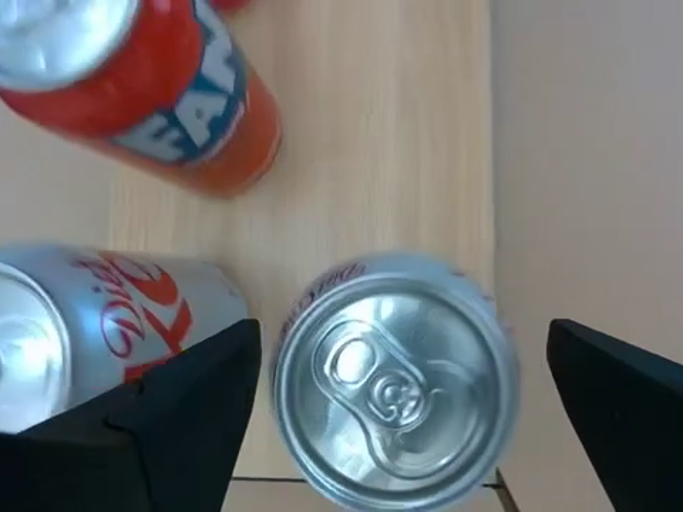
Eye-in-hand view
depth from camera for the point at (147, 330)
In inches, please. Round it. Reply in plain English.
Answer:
Looking through the camera, the point at (147, 330) is about 5 inches away.
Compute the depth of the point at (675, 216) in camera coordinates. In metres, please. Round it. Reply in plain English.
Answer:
Seen from the camera, the point at (675, 216) lies at a depth of 0.27 metres.
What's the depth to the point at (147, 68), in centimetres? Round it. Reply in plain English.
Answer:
The estimated depth of the point at (147, 68) from the camera is 12 centimetres.
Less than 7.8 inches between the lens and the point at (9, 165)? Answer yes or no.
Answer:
No
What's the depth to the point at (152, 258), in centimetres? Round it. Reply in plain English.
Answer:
From the viewpoint of this photo, the point at (152, 258) is 18 centimetres away.
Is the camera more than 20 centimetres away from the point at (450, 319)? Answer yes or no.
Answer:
No
